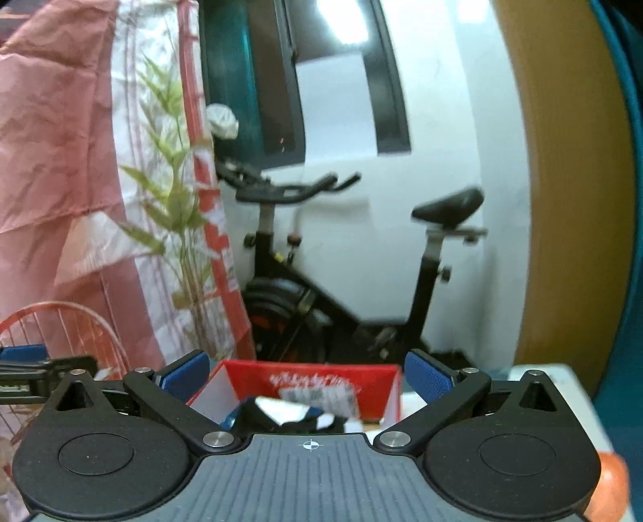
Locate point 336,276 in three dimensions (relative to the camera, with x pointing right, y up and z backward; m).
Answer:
(0.124, 0.020, -1.323)

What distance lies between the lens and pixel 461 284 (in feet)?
3.812

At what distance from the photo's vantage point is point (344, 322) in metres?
1.076

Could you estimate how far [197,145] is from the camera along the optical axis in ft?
2.672

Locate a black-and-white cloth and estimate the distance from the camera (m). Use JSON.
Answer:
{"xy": [289, 414], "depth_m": 0.427}

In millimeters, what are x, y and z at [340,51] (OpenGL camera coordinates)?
(150, 1084, -1113)

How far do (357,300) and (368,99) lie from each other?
3.043 ft

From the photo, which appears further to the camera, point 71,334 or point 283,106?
point 283,106

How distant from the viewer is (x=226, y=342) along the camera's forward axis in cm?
95.1

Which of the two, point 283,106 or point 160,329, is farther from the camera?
point 283,106

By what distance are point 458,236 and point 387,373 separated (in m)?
0.611

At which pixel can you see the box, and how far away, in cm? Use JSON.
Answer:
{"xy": [249, 372], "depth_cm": 49.9}

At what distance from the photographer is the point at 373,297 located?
129.9cm

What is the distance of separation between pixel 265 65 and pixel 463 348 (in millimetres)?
1750

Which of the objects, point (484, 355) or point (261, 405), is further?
point (484, 355)

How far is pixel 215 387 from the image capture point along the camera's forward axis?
0.473m

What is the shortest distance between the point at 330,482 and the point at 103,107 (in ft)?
2.559

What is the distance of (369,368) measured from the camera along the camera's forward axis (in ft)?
1.452

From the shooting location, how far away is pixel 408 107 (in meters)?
0.997
